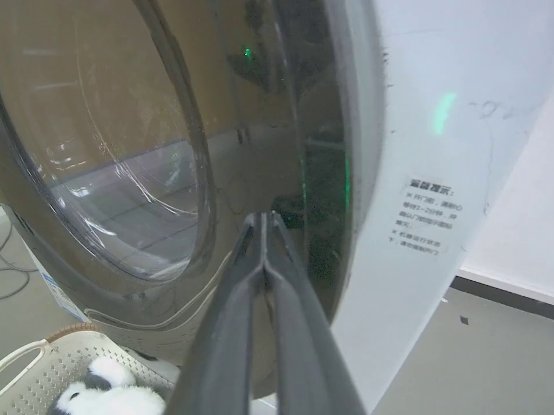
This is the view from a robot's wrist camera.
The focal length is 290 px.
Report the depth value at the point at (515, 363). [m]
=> approximately 0.611 meters
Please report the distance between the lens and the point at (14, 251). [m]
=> approximately 0.740 meters
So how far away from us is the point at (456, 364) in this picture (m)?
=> approximately 0.602 meters
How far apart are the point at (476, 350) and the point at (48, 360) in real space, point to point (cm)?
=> approximately 82.2 centimeters
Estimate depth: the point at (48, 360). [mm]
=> approximately 396 millimeters
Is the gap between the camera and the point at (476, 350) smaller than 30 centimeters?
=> no
